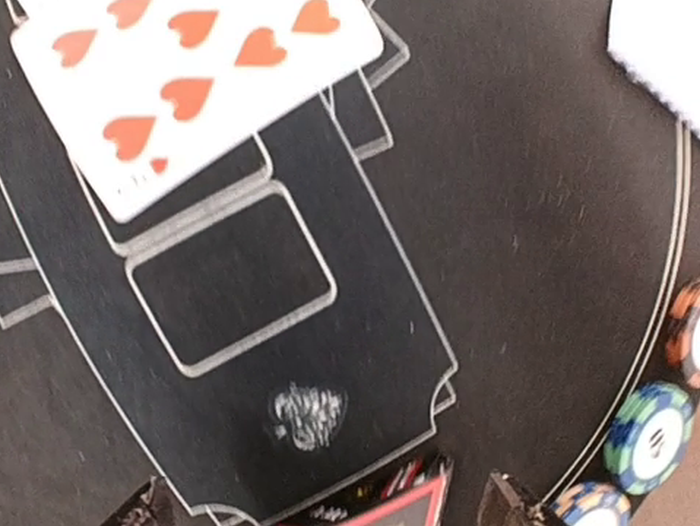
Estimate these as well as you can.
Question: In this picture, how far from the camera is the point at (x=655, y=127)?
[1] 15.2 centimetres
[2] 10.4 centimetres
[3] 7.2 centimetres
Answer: 1

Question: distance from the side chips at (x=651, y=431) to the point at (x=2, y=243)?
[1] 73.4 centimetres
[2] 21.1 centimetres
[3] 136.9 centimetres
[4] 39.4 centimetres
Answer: 2

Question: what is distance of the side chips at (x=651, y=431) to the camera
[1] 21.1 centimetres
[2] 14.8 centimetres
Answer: 2

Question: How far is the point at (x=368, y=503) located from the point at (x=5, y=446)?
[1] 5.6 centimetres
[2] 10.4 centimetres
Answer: 2

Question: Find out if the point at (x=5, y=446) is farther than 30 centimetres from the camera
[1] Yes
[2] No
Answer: 2

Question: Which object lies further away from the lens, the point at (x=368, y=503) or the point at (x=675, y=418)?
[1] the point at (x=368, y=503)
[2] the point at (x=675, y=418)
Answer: 2

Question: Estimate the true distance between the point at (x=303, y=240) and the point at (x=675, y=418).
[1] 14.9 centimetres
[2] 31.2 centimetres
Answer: 1

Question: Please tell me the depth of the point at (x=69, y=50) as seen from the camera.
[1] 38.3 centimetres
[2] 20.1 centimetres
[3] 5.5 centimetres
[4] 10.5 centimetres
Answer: 4

